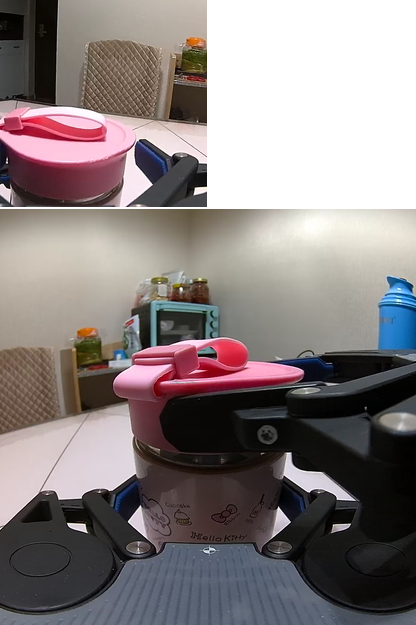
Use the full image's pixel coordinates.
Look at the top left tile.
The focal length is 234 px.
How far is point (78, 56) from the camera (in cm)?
148.0
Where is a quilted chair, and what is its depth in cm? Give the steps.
Location: (121, 77)
Endpoints: (84, 74), (159, 80)
Apparent size = √((159 - 84)² + (80 - 74)²) = 75 px
Real size ≈ 41.2 cm
Distance = focal length · real size / apparent size = 234 · 41.2 / 75 = 128.5 cm
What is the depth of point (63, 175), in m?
0.108
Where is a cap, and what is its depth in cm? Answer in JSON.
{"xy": [66, 167], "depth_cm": 10.6}
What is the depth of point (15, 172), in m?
0.122
